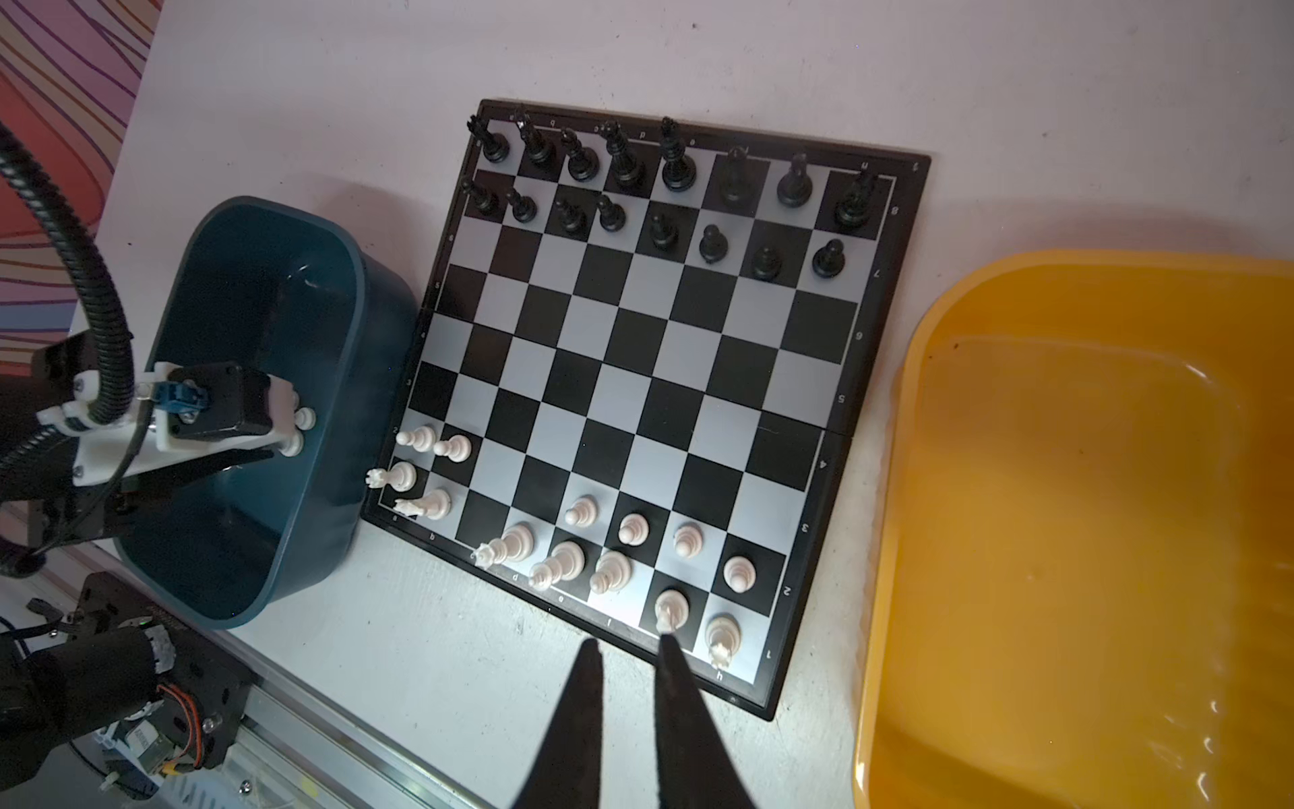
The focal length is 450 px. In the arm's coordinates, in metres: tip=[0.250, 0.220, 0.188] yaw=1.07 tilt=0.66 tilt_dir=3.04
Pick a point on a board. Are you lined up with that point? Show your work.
Board: at (630, 363)
Spot straight below the gripper: (699, 544)
Offset right in the picture ≈ -0.039 m
Offset up in the picture ≈ 0.094 m
Picture right, in the arm's axes = (cos(yaw), sin(yaw)) = (cos(1.07), sin(1.07)) = (0.480, 0.877)
Picture up, in the arm's axes = (-sin(yaw), cos(yaw)) = (-0.877, 0.480)
Move = offset right × picture right + offset up × picture up = -0.039 × (0.480, 0.877) + 0.094 × (-0.877, 0.480) = (-0.101, 0.011) m
Goal = tip + move = (0.250, 0.220) + (-0.101, 0.011) = (0.149, 0.231) m
Distance to move = √((-0.101)² + 0.011²) = 0.102 m
Lined up (within 0.02 m)? 0.102 ≥ 0.02, so no
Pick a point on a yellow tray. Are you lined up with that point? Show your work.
Yellow tray: at (1050, 491)
Spot straight below the gripper: (699, 544)
Offset right in the picture ≈ 0.165 m
Offset up in the picture ≈ 0.026 m
Picture right, in the arm's axes = (cos(yaw), sin(yaw)) = (cos(1.07), sin(1.07)) = (0.480, 0.877)
Picture up, in the arm's axes = (-sin(yaw), cos(yaw)) = (-0.877, 0.480)
Move = offset right × picture right + offset up × picture up = 0.165 × (0.480, 0.877) + 0.026 × (-0.877, 0.480) = (0.056, 0.157) m
Goal = tip + move = (0.250, 0.220) + (0.056, 0.157) = (0.306, 0.377) m
Distance to move = √(0.056² + 0.157²) = 0.167 m
Lined up (within 0.02 m)? 0.167 ≥ 0.02, so no
